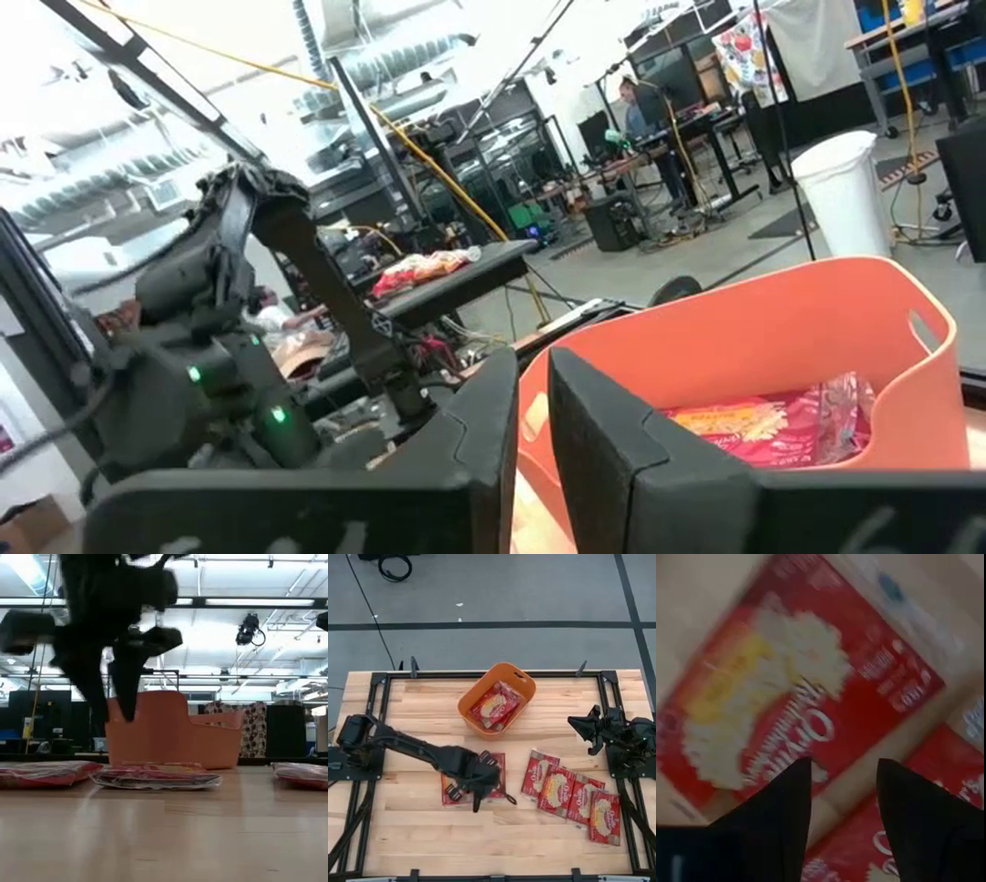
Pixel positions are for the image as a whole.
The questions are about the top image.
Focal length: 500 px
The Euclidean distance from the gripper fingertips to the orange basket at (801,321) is 14.3 in.
